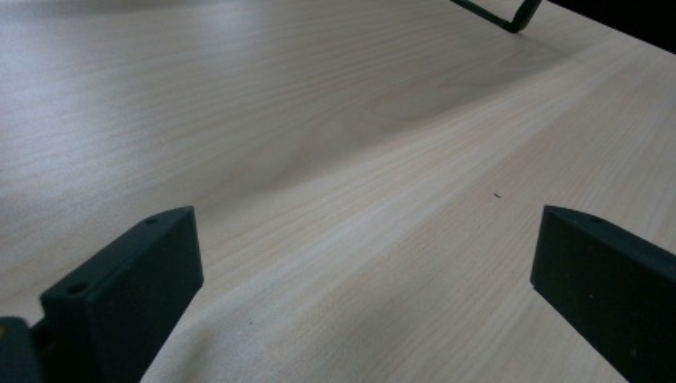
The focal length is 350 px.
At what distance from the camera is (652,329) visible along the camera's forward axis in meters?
0.060

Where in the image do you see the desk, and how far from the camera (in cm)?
[319,160], 16.8 cm

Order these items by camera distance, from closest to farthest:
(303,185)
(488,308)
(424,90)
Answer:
(488,308) → (303,185) → (424,90)

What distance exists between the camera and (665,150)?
0.796 feet

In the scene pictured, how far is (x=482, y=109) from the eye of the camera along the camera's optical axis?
23.7 centimetres

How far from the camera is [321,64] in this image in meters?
0.236

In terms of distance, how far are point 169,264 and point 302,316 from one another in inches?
2.09

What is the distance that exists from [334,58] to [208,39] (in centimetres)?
8.6

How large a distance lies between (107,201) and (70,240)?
0.060 feet

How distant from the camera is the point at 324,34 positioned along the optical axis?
10.67 inches

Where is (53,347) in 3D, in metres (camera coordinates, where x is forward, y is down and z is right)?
(0.052, 0.024, -0.043)

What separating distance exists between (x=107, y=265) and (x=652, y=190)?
0.900ft

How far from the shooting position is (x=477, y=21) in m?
0.360

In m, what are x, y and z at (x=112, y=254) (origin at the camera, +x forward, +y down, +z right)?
(0.066, 0.012, -0.043)

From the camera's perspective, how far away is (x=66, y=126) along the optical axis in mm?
151

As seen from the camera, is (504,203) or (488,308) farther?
(504,203)

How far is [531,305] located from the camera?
0.135m

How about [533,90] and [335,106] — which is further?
[533,90]
